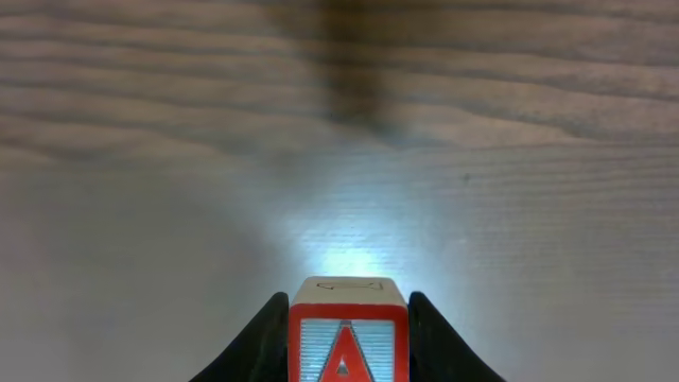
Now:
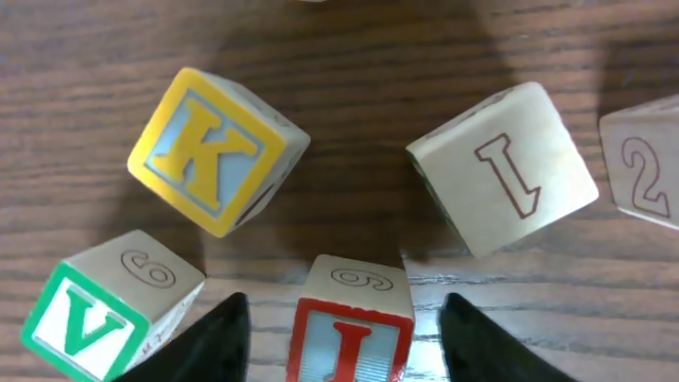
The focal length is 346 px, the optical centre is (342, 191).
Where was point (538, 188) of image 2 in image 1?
out of view
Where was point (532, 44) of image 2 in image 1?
out of view
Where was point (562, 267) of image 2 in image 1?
[61, 29]
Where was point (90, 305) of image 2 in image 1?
out of view
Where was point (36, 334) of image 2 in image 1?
out of view
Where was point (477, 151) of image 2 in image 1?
out of view
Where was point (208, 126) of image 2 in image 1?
out of view
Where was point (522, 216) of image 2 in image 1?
out of view
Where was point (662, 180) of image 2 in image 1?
out of view
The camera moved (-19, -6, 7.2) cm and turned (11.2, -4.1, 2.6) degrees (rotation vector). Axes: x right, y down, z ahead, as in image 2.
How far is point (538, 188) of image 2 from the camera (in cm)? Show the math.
In image 1: out of view, so can't triangulate
Depth: about 7.4 cm
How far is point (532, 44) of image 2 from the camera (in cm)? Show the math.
In image 1: out of view, so can't triangulate
Depth: about 9.7 cm
